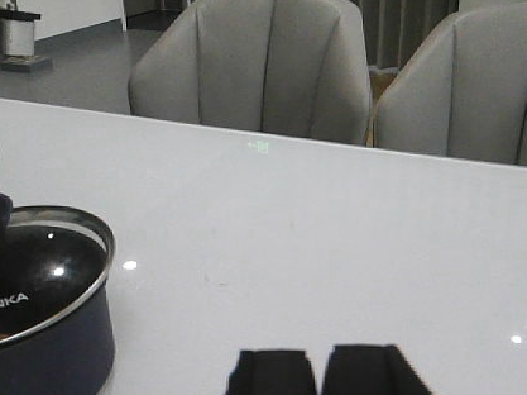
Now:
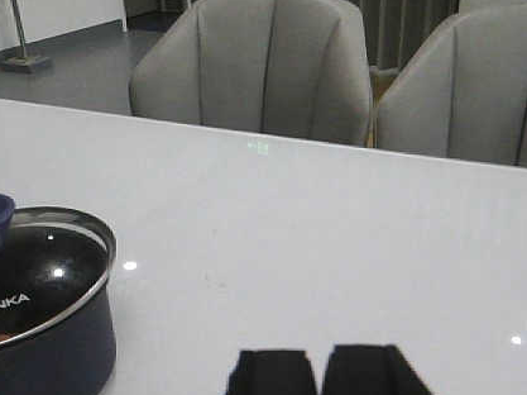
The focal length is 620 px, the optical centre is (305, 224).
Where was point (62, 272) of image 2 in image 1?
[61, 271]
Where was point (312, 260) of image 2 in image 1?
[312, 259]
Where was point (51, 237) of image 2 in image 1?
[50, 236]
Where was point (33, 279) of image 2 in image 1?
[32, 278]
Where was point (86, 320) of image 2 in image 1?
[85, 320]
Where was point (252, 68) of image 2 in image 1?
[251, 68]
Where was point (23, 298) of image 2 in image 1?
[22, 297]
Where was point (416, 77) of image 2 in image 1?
[416, 76]
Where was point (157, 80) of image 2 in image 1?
[156, 79]
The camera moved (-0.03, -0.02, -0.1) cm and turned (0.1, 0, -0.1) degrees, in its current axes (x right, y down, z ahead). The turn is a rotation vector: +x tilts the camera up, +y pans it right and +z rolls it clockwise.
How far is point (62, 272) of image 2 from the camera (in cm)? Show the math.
Match in image 1: (61, 271)
Lens distortion: small
Without the rotation = (61, 271) rotated by (-0.1, 0, 0.1) degrees = (61, 272)
Parallax in x = 61 - 62 = -1 px, too small to triangulate
Estimated depth ~ 43.3 cm
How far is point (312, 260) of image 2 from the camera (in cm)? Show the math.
Match in image 1: (312, 259)
Lens distortion: small
Without the rotation = (312, 259) rotated by (-0.1, 0, 0.1) degrees = (312, 260)
Parallax in x = 312 - 312 = 0 px, too small to triangulate
Estimated depth ~ 62.9 cm
